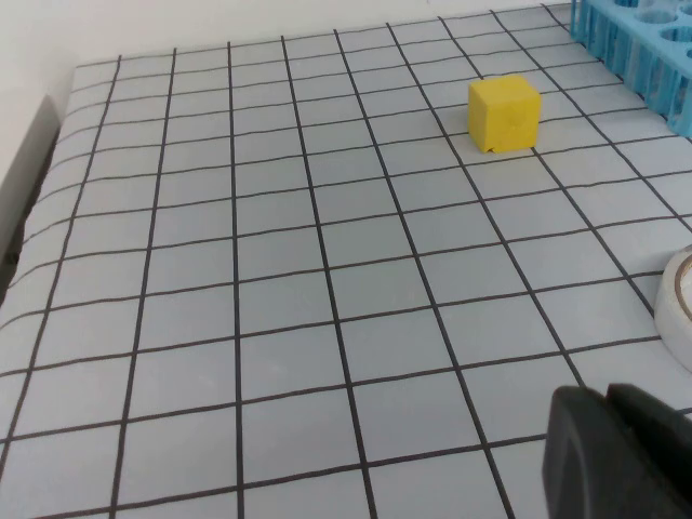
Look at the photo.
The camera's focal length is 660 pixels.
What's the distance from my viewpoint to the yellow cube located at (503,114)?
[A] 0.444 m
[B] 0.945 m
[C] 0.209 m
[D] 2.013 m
A

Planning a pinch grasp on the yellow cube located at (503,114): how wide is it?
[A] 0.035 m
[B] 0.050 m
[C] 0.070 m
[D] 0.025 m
B

